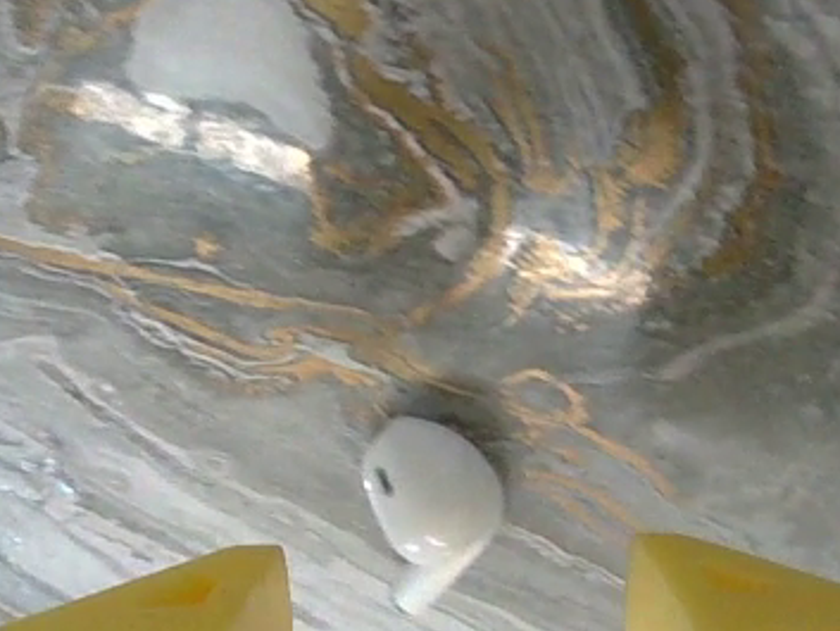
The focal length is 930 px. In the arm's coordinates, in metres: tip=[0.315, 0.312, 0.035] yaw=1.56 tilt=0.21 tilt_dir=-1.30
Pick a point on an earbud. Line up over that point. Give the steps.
Earbud: at (431, 486)
Spot straight below the gripper: (486, 469)
Gap right in the picture ≈ -0.006 m
Gap up in the picture ≈ -0.001 m
Picture right, in the arm's axes = (cos(yaw), sin(yaw)) = (cos(1.56), sin(1.56)) = (0.011, 1.000)
Picture up, in the arm's axes = (-sin(yaw), cos(yaw)) = (-1.000, 0.011)
Move = gap right × picture right + gap up × picture up = -0.006 × (0.011, 1.000) + (-0.001) × (-1.000, 0.011) = (0.001, -0.006) m
Target = tip + move = (0.315, 0.312) + (0.001, -0.006) = (0.316, 0.306) m
Distance to move = √(0.001² + (-0.006)²) = 0.006 m
Lined up to begin with (within 0.02 m)? 0.006 < 0.02, so yes
